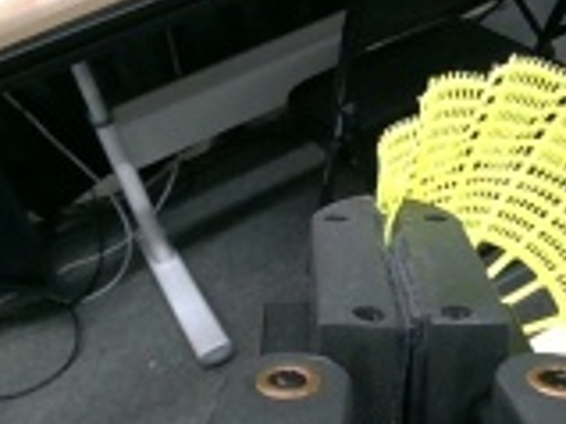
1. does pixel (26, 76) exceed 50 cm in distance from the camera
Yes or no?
yes
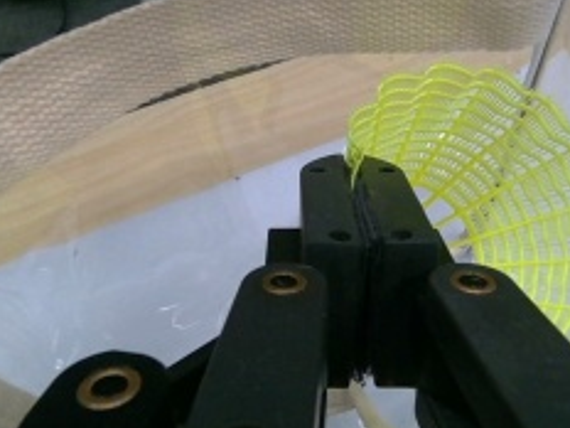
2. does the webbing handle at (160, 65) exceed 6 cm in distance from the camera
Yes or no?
yes
